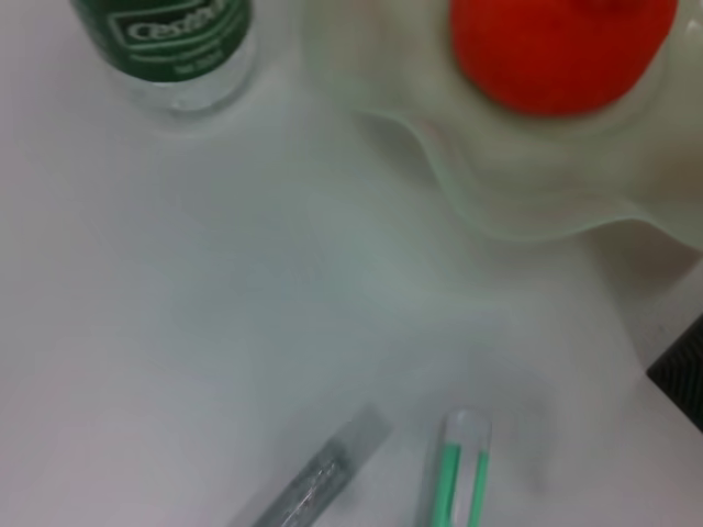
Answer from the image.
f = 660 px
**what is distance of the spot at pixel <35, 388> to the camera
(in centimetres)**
About 22.7 centimetres

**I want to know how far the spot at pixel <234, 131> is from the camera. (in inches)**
About 10.1 inches

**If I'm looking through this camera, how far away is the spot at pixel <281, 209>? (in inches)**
About 9.8 inches

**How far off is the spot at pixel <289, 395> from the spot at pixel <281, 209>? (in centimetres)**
About 6.9 centimetres

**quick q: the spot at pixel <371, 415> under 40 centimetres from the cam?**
Yes

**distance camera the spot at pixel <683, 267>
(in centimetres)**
About 25.4 centimetres

